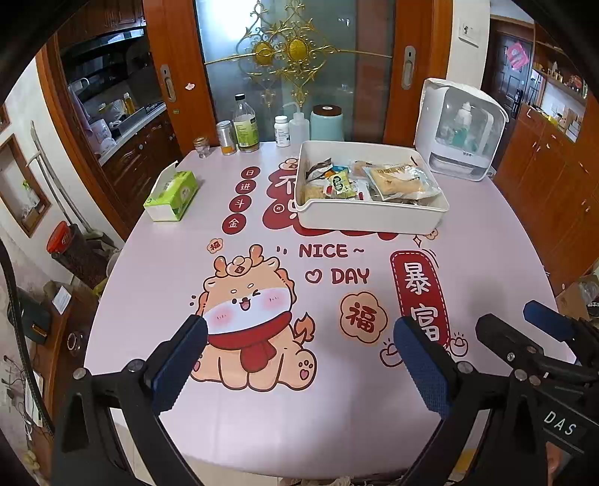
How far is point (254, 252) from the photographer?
442 mm

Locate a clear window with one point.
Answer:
[460, 130]

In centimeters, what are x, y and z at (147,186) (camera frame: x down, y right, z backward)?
(-48.9, -109.7, -137.1)

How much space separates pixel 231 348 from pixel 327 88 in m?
0.760

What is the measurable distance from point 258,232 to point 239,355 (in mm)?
251

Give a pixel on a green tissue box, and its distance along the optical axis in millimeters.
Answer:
[171, 194], 475 millimeters

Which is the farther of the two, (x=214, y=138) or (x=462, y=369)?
(x=214, y=138)

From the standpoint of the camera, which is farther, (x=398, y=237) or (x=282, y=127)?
(x=282, y=127)

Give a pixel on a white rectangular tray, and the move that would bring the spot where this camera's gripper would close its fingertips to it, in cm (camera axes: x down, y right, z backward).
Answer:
(374, 218), offset (-10.2, 14.8, -29.1)

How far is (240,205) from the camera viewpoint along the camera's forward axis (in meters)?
0.529

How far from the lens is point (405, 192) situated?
414mm

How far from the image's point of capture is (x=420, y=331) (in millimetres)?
90

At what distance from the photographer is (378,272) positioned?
40.3 centimetres

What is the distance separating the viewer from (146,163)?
132.9 cm

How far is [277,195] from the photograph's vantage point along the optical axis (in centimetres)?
54.4

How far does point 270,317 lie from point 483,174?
773 millimetres

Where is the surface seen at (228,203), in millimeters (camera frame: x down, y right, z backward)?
(-123, -169, -538)

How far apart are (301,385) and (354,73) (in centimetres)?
82.0

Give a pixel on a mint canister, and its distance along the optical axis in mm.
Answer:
(326, 123), 585 mm

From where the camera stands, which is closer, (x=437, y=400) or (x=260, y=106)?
(x=437, y=400)

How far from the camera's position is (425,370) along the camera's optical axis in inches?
2.91

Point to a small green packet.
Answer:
(340, 184)
